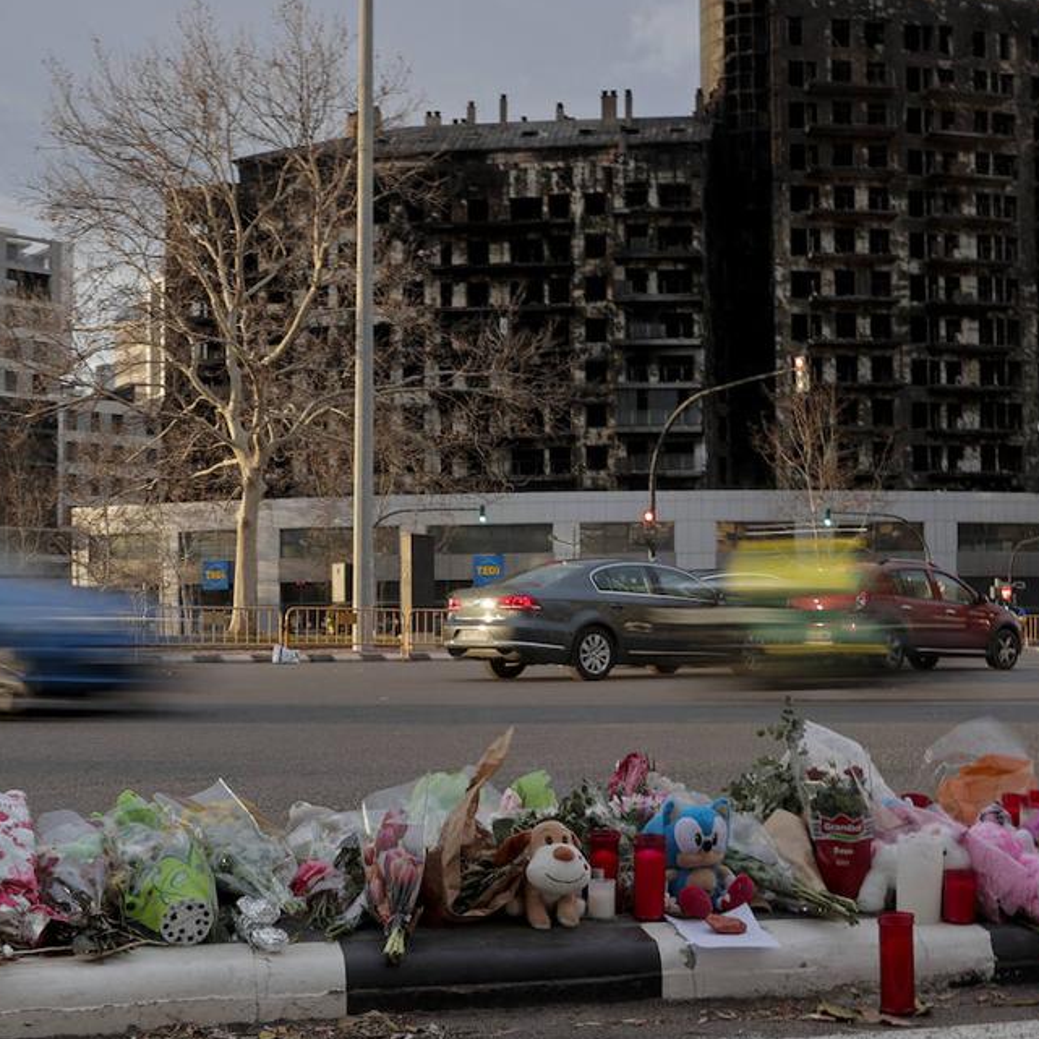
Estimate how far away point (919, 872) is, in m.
4.273
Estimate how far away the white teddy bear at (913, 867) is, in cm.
435.9
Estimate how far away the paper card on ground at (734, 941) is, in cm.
403.9
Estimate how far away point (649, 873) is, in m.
4.297
